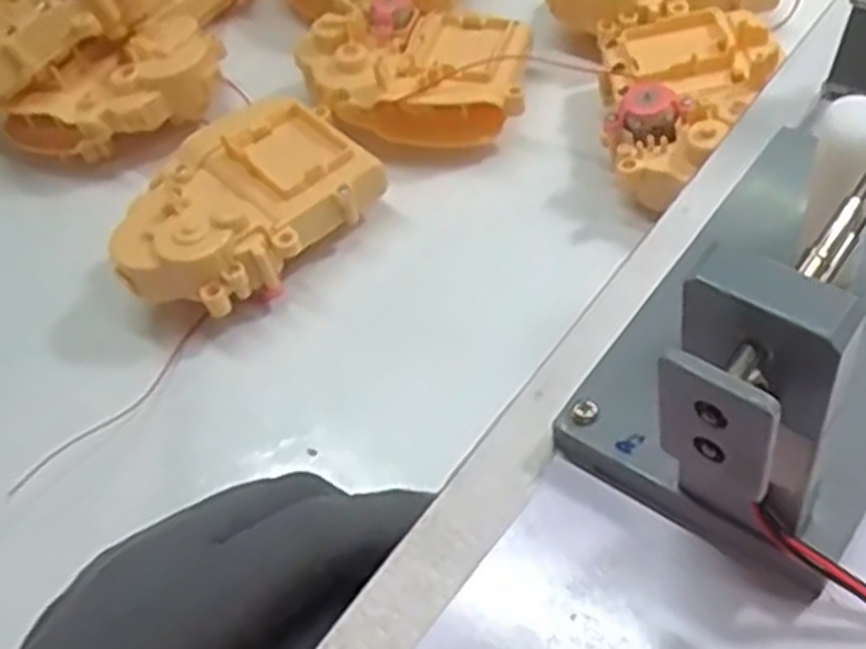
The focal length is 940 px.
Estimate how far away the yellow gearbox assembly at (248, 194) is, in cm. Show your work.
Opposite edges: (132, 292), (336, 128)
Actual size ≈ 9.8 cm
Apparent size = √((336 - 132)² + (292 - 128)²) = 262 px
Depth = focal length · actual size / apparent size = 940 · 9.8 / 262 = 35.2 cm
